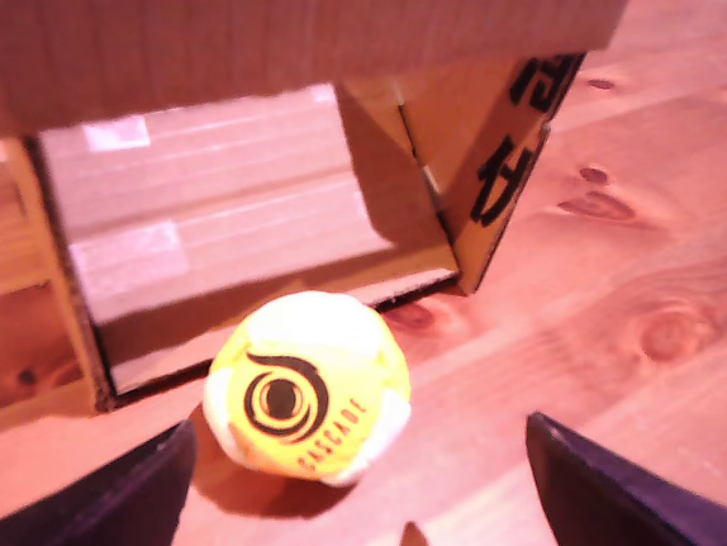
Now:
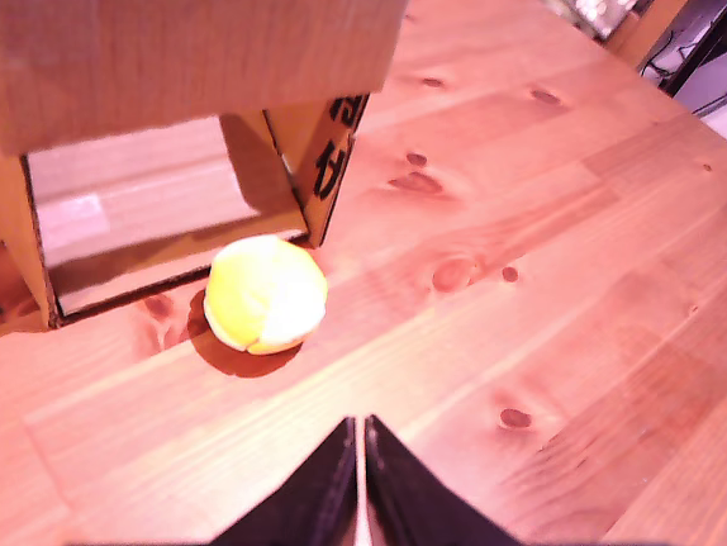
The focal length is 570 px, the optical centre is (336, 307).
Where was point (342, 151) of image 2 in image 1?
[528, 150]
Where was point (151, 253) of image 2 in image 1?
[244, 304]
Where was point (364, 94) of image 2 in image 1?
[578, 53]
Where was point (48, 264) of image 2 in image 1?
[98, 318]
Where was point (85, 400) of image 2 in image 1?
hidden
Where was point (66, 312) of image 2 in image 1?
[121, 389]
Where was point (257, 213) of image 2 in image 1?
[391, 246]
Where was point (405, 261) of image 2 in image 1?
[598, 316]
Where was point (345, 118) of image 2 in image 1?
[537, 98]
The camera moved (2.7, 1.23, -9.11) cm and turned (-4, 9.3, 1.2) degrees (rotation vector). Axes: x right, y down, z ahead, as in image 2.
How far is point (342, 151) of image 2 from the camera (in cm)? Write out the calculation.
In image 1: (528, 150)
Lens distortion: small
Corrected for the turn = (528, 150) rotated by (4, -9.3, -1.2) degrees = (429, 110)
Parallax in x = 429 - 342 = 87 px
Pixels from centre = 429 - 336 = 93 px
Depth = (focal length × move right - pixels from centre × move ahead) / parallax = (570 × 2.7 - 93 × (-9.11)) / 87 = (1539 - (-847.23)) / 87 = 2386.23 / 87 = 27.4 cm
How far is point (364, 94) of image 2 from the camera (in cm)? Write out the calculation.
In image 1: (578, 53)
Lens distortion: small
Corrected for the turn = (578, 53) rotated by (4, -9.3, -1.2) degrees = (476, 15)
Parallax in x = 476 - 364 = 112 px
Pixels from centre = 476 - 336 = 140 px
Depth = (focal length × move right - pixels from centre × move ahead) / parallax = (570 × 2.7 - 140 × (-9.11)) / 112 = (1539 - (-1275.4)) / 112 = 2814.4 / 112 = 25.1 cm
